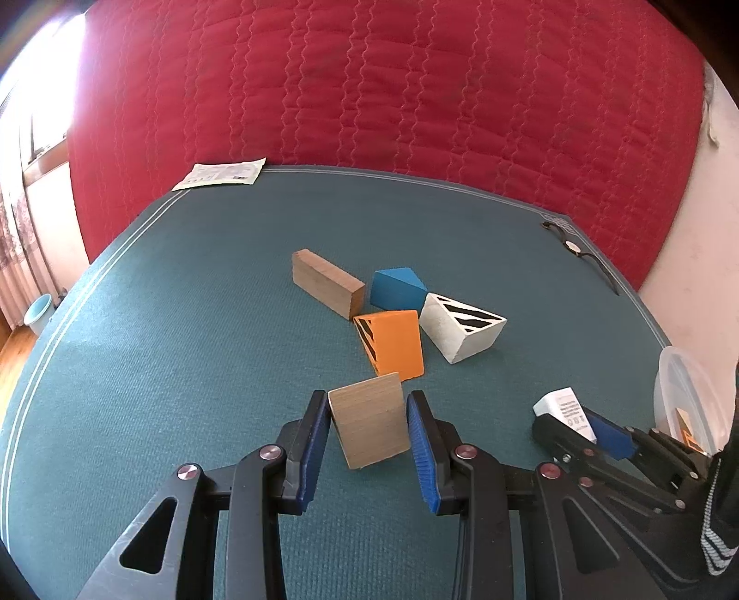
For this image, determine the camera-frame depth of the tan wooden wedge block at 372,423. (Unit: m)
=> I'd say 0.114 metres.
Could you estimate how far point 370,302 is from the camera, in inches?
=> I'd say 8.4 inches.
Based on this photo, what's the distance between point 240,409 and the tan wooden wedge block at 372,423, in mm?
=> roughly 80 millimetres
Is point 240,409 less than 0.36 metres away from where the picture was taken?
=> yes
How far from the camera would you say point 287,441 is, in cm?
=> That's 8.8 centimetres.
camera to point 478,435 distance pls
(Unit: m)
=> Looks like 0.151 metres.
